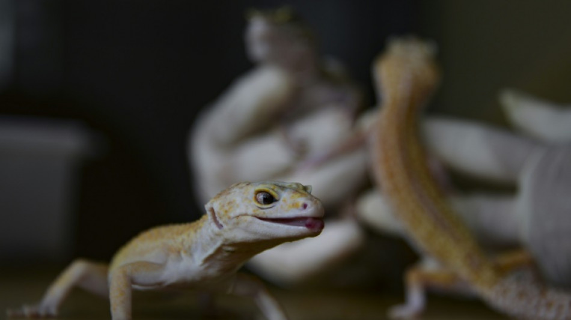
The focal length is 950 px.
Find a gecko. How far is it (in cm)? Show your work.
Pixel: (198, 251)
Opposite edges: (10, 316), (323, 208)
Size in the image = √((323 - 10)² + (316 - 208)²) = 331 px
Physical size ≈ 8.0 cm
Depth = focal length · physical size / size in the image = 950 · 8.0 / 331 = 23.0 cm
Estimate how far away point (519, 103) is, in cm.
33.1
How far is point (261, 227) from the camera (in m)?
0.208
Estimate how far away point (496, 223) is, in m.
0.330
